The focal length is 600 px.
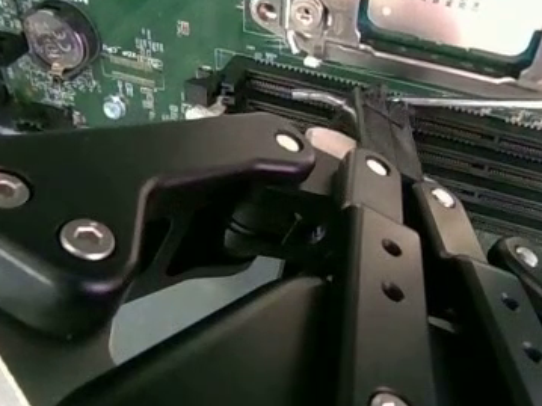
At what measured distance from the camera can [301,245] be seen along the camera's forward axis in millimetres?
114

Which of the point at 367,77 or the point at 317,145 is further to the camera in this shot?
the point at 367,77

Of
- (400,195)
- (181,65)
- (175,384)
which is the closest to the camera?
(175,384)

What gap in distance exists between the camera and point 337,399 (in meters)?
0.066

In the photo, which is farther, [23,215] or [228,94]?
[228,94]

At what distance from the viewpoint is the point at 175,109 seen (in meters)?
0.193

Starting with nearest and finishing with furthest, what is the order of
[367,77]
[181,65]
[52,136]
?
[52,136], [367,77], [181,65]

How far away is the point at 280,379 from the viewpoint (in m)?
0.072

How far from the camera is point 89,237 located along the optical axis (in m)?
0.076

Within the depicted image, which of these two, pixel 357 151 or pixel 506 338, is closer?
pixel 506 338

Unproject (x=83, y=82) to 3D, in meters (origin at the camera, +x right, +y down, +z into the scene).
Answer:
(-0.061, -0.040, 0.199)

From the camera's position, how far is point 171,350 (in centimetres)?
7.0

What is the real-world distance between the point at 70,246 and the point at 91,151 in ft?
0.067

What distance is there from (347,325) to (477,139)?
0.325 ft

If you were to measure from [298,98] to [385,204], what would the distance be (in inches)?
2.58

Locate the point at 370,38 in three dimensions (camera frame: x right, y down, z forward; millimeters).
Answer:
(25, -41, 145)

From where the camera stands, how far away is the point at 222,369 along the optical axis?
0.230 ft

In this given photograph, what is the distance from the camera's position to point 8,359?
0.069m

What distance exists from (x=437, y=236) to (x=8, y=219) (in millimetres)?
72

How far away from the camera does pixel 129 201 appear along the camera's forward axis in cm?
8.3

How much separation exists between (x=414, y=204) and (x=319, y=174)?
0.021m

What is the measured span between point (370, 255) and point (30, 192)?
48mm

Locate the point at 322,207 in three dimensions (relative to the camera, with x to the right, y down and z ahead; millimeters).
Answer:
(10, 1, 113)
